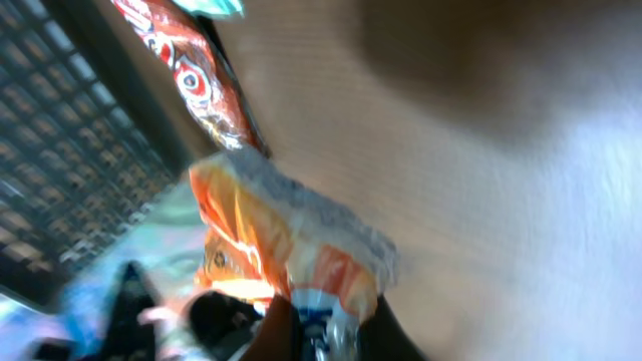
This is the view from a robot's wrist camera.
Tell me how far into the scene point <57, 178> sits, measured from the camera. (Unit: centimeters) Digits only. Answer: 38.3
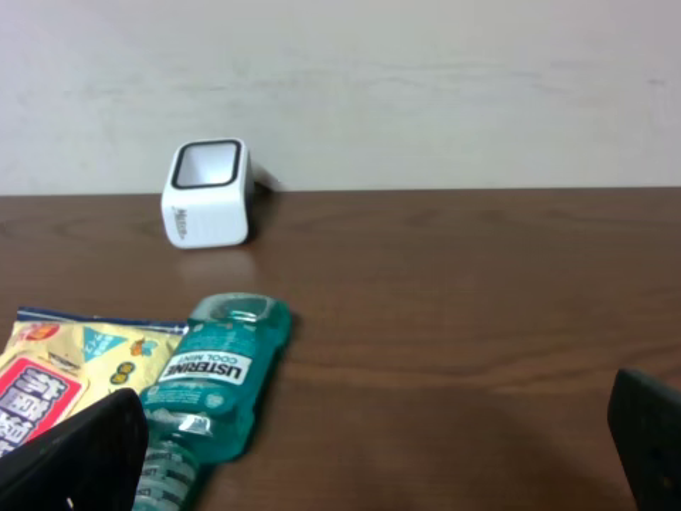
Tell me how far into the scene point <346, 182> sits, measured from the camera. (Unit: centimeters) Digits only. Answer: 60.8
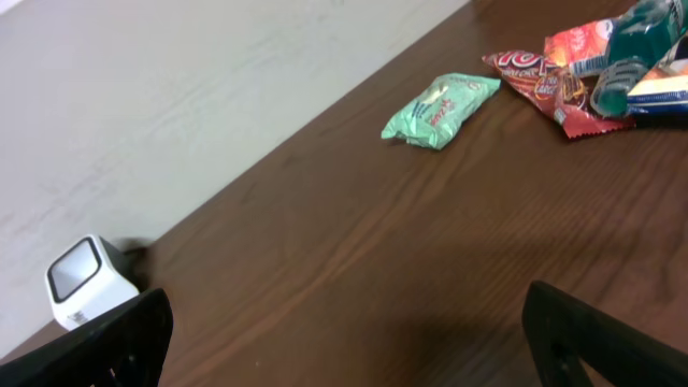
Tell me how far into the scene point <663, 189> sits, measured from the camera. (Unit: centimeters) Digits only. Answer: 23.0
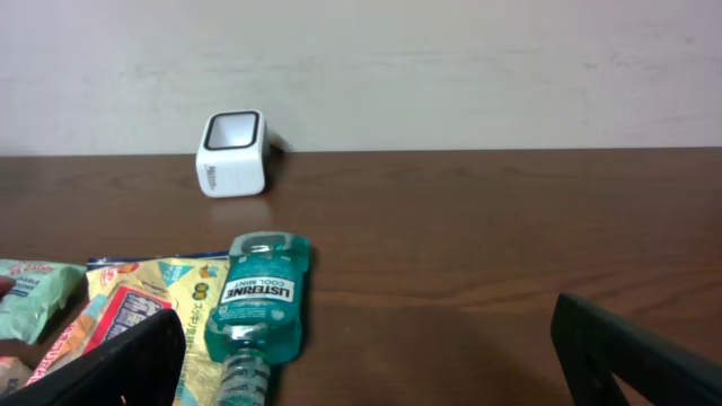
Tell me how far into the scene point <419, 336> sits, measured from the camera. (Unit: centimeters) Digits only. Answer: 29.4
